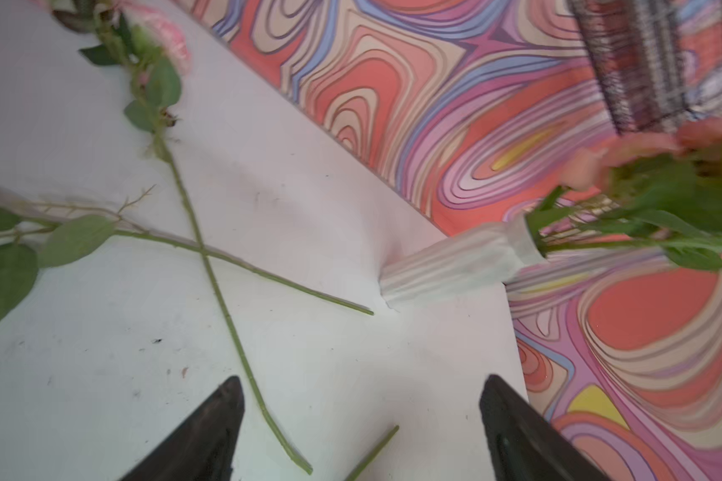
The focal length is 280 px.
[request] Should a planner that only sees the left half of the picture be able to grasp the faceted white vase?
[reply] No.
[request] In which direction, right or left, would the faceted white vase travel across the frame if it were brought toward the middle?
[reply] Left.
